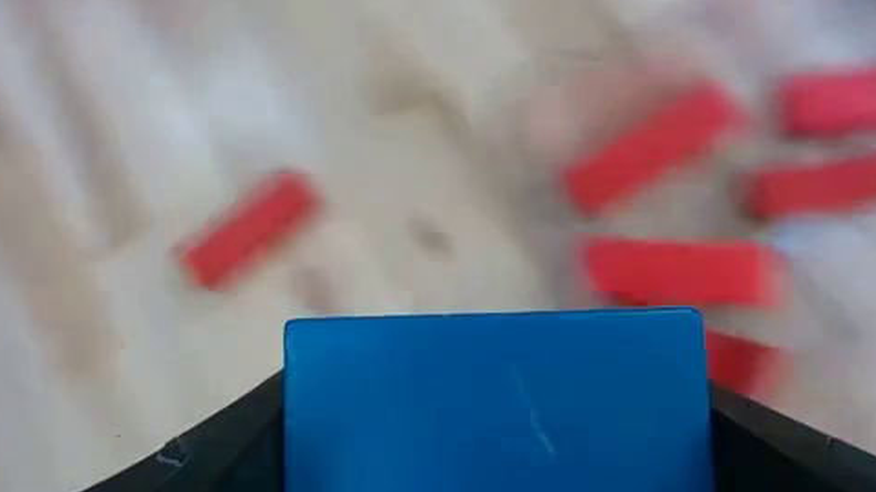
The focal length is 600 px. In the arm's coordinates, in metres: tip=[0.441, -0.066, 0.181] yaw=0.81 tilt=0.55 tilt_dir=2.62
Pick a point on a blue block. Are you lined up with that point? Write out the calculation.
Blue block: pixel (498, 417)
Going straight down, the gripper lands at: (496, 394)
Gap right in the picture ≈ 0.001 m
Gap up in the picture ≈ -0.003 m
Picture right, in the arm's axes = (cos(yaw), sin(yaw)) = (cos(0.81), sin(0.81)) = (0.689, 0.724)
Picture up, in the arm's axes = (-sin(yaw), cos(yaw)) = (-0.724, 0.689)
Move = gap right · picture right + gap up · picture up = 0.001 · (0.689, 0.724) + (-0.003) · (-0.724, 0.689) = (0.003, -0.001) m
New position = tip + move = (0.441, -0.066) + (0.003, -0.001) = (0.444, -0.067) m
Distance to move = √(0.003² + (-0.001)²) = 0.003 m
Lined up (within 0.02 m)? 0.003 < 0.02, so yes
